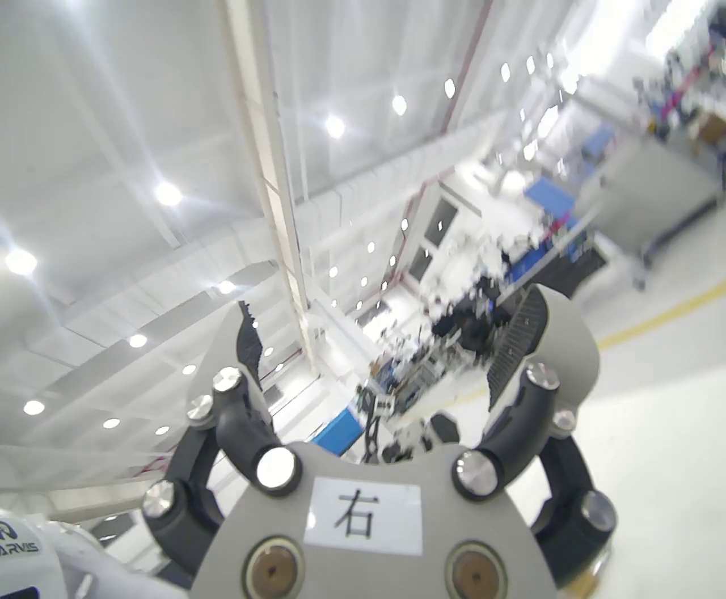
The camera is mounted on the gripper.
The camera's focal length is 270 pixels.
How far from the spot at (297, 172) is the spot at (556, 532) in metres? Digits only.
3.85

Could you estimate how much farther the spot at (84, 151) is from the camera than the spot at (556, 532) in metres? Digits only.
1.95

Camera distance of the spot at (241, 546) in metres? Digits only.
0.05

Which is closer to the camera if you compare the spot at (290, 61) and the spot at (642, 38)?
spot at (290, 61)

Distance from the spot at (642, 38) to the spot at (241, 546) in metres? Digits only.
5.84

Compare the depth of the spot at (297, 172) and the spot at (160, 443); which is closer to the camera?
spot at (297, 172)

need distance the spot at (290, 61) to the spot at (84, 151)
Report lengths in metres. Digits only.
1.97

